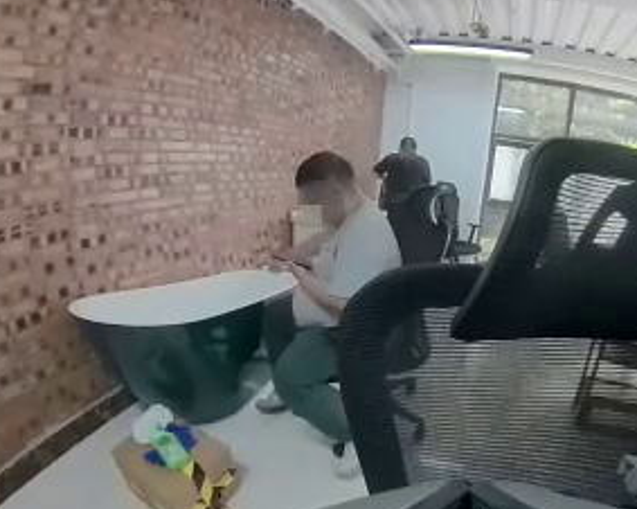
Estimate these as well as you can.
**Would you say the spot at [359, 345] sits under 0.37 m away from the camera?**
Yes.

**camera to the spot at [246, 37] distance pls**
Approx. 2.24 m.

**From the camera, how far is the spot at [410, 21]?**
Approx. 3.38 m.

